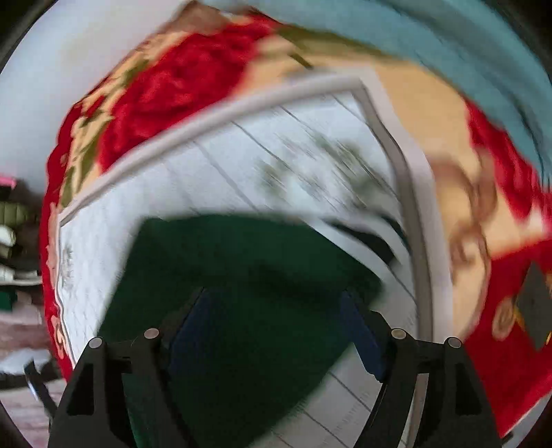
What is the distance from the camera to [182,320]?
7.7 centimetres

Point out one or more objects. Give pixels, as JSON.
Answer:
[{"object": "pale blue cloth", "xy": [414, 41]}, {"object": "white-and-green striped ribbed band", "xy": [362, 238]}]

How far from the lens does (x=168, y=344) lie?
2.46 inches

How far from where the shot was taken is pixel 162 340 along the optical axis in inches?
2.51

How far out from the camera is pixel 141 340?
0.06 metres
